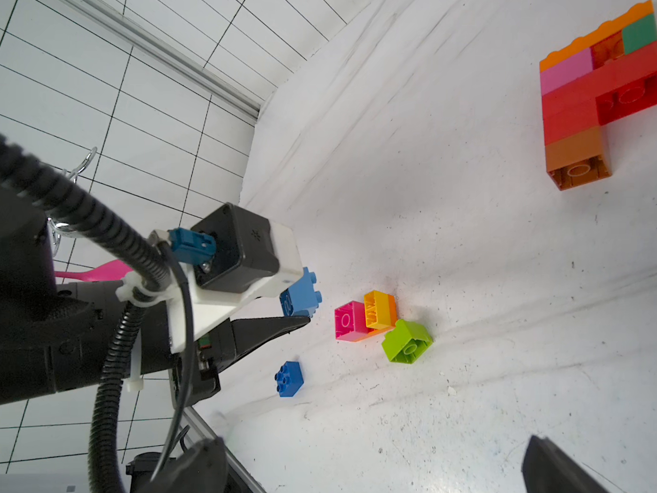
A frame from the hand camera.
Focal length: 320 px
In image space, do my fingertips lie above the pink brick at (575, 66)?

No.

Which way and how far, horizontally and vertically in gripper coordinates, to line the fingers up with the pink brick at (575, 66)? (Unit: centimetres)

To center the pink brick at (575, 66) on the tool axis, the gripper moves 13.5 cm right and 11.1 cm up.

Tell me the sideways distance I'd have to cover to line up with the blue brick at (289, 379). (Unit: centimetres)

Taken left-right from the claw, the blue brick at (289, 379) is located 11.0 cm left.

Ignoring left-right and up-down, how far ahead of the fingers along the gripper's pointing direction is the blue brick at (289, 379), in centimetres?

To be level with the blue brick at (289, 379), the gripper must still advance 24.6 cm.

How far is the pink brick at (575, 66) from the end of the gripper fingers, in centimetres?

The separation between the fingertips and the pink brick at (575, 66) measures 25.8 cm.

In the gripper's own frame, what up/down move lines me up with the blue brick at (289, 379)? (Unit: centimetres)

For the arm to point straight at the blue brick at (289, 379), its up/down shift in gripper coordinates is 20.4 cm down.

